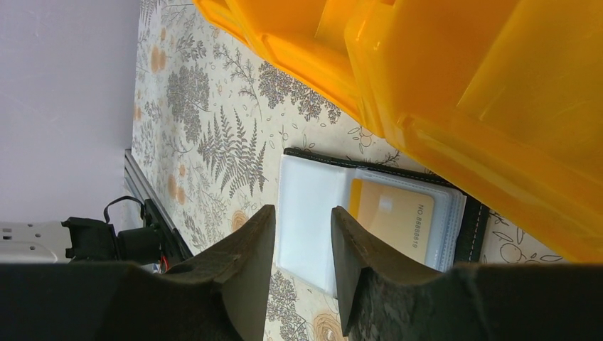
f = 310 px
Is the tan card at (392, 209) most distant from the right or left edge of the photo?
left
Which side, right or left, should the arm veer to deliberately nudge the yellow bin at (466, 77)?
right
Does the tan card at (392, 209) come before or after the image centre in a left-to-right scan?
after
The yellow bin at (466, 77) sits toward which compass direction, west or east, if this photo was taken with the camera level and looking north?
east
